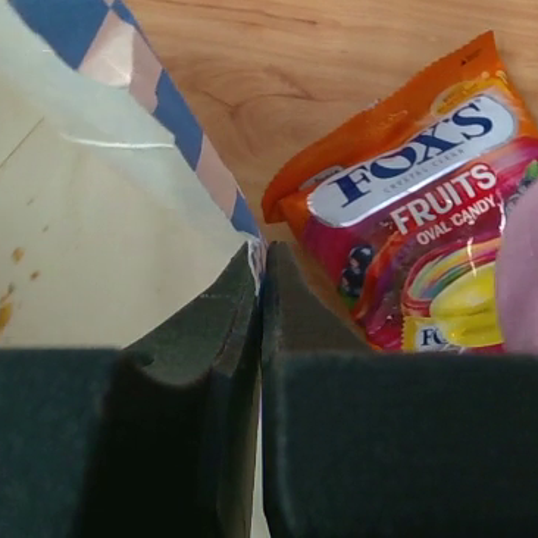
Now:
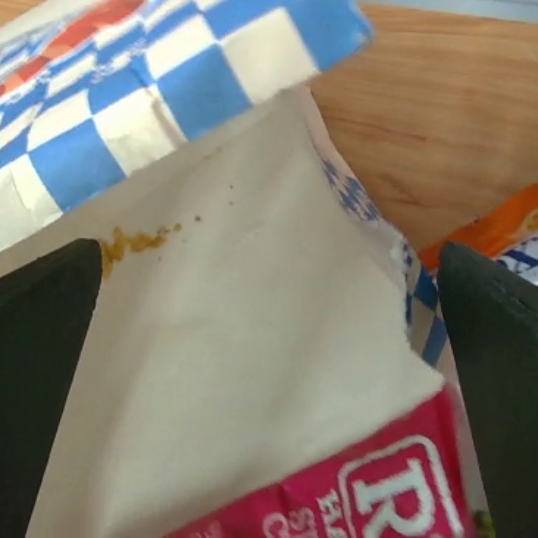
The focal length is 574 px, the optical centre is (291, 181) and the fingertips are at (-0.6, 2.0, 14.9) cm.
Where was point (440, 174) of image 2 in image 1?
[334, 61]
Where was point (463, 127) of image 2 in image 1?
[359, 6]
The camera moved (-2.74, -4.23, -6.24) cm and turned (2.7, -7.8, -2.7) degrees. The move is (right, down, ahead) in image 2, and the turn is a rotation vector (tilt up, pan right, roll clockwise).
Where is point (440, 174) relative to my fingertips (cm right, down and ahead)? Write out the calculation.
Same point in image 1: (334, 61)
Lens distortion: small
Without the rotation = (334, 61) rotated by (-2.7, 7.8, 2.7) degrees = (418, 91)
Disparity in y = 91 - 174 = -83 px
Pixels from centre = 91 - 181 = -90 px
Depth = (focal length × move down - pixels from centre × move ahead) / disparity = (574 × (-4.23) - (-90) × (-6.24)) / (-83) = (-2428.02 - 561.6) / (-83) = -2989.62 / (-83) = 36.0 cm
Right of the camera = (x - centre x) × depth / focal length = (440 - 291) × 36.0 / 574 = 9.3 cm
Down from the camera = (y - centre y) × depth / focal length = (174 - 181) × 36.0 / 574 = -0.4 cm
From the fingertips = (right, down, depth) - fingertips = (9.3, -0.4, 36.0) - (-0.6, 2.0, 14.9) = (9.9, -2.4, 21.1) cm
Would the fingertips close on that exact spot? no
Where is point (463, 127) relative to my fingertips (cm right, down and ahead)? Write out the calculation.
Same point in image 1: (359, 6)
Lens distortion: small
Without the rotation = (359, 6) rotated by (-2.7, 7.8, 2.7) degrees = (446, 36)
Disparity in y = 36 - 127 = -91 px
Pixels from centre = 36 - 181 = -145 px
Depth = (focal length × move down - pixels from centre × move ahead) / disparity = (574 × (-4.23) - (-145) × (-6.24)) / (-91) = (-2428.02 - 904.8) / (-91) = -3332.82 / (-91) = 36.6 cm
Right of the camera = (x - centre x) × depth / focal length = (463 - 291) × 36.6 / 574 = 11.0 cm
Down from the camera = (y - centre y) × depth / focal length = (127 - 181) × 36.6 / 574 = -3.4 cm
From the fingertips = (right, down, depth) - fingertips = (11.0, -3.4, 36.6) - (-0.6, 2.0, 14.9) = (11.6, -5.4, 21.7) cm
Would the fingertips close on that exact spot? no
